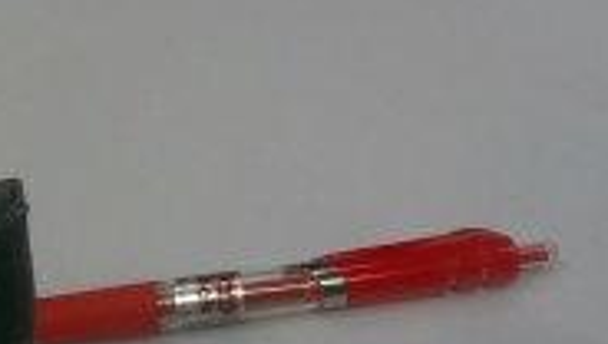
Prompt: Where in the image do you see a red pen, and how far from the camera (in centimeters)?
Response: (x=272, y=289), 16.8 centimeters

